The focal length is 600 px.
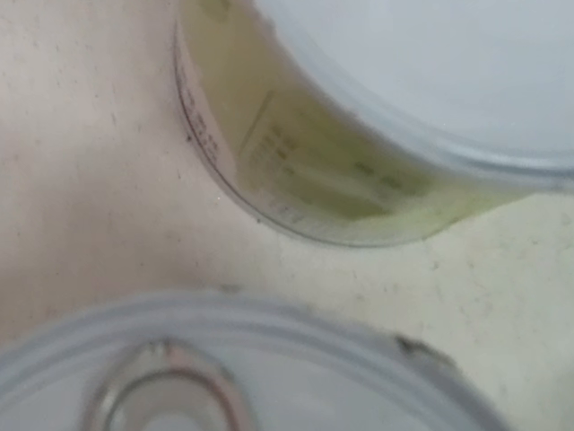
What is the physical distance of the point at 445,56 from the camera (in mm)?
67

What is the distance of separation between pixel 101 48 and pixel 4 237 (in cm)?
4.0

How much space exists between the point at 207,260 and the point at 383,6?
0.065 metres

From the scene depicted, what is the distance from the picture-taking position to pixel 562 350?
5.14 inches

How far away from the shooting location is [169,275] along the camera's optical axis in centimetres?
11.5

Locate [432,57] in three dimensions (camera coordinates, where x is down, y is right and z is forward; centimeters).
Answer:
(-1.6, 1.5, 6.6)

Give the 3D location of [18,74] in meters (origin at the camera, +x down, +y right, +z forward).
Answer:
(-0.027, -0.054, 0.113)

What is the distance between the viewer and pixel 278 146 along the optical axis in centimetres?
8.1

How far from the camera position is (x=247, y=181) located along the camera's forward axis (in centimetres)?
10.7

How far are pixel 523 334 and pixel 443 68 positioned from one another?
0.256 ft

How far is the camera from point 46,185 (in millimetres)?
112

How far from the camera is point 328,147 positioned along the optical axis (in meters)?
0.071

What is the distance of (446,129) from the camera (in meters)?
0.066

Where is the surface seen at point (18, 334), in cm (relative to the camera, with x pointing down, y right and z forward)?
(2.1, -5.0, 10.7)

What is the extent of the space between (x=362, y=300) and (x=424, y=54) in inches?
2.55

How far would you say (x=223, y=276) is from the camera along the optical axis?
0.117m
